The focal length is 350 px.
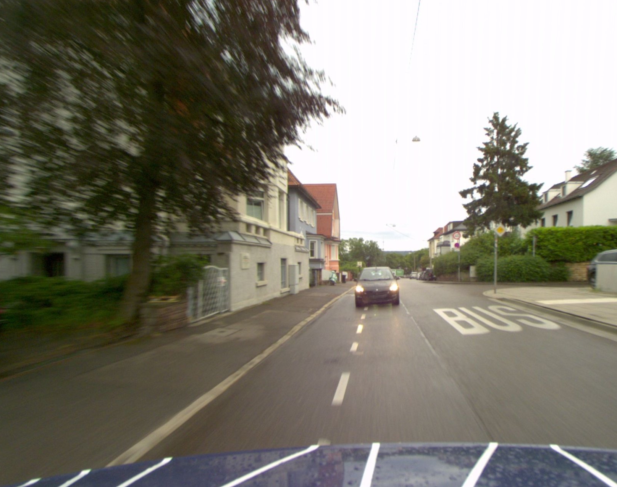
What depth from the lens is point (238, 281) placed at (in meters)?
11.3

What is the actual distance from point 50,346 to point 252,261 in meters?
6.31

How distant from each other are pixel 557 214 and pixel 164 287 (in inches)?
1291

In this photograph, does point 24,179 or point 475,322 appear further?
point 475,322

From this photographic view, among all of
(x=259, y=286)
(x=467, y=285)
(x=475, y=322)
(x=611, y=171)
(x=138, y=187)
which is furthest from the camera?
(x=611, y=171)

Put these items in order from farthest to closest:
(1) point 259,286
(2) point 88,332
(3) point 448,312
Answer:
1. (1) point 259,286
2. (3) point 448,312
3. (2) point 88,332

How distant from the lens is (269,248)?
14114 mm

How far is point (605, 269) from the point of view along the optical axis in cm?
1119

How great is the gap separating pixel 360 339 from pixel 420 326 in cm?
215

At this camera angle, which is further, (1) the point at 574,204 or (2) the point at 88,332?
(1) the point at 574,204

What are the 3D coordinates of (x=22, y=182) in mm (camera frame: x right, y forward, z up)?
(-4077, 6164, 849)

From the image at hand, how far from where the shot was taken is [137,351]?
677cm

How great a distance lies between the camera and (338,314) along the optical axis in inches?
464

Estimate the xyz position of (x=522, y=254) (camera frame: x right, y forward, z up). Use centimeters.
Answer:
(1513, 2208, -69)

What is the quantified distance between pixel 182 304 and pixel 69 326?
189 centimetres

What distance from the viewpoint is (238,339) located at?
7793 mm

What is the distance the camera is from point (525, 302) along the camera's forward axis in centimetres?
1094

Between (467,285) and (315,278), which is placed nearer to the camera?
(467,285)

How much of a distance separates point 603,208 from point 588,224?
5.53 ft

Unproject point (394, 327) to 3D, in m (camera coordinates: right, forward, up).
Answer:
(2.34, 8.88, -2.25)

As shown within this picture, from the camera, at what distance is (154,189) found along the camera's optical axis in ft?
21.8

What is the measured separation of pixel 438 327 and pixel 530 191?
23940mm

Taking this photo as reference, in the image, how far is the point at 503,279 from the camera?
831 inches
